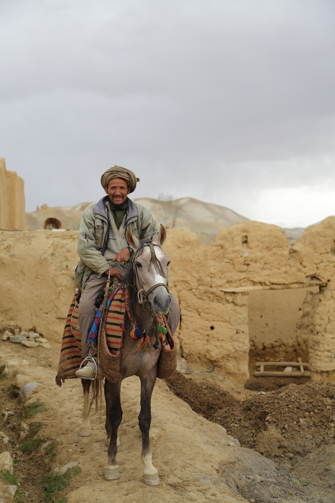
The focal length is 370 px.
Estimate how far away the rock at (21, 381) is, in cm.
496.1
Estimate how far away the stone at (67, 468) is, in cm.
316.6
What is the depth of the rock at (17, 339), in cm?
639.5
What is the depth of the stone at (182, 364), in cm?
697.7
